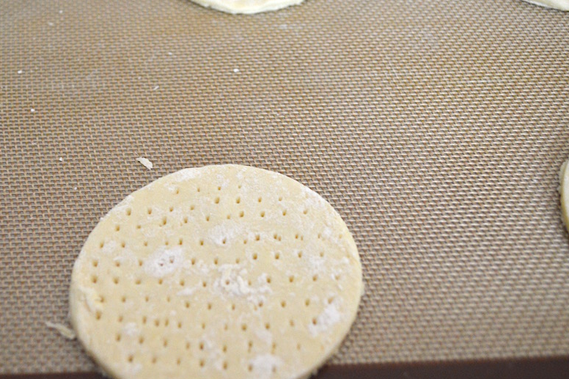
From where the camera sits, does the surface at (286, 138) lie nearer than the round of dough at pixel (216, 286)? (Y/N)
N
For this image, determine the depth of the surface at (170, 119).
38.1 cm
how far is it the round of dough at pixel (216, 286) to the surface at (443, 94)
13.4 cm
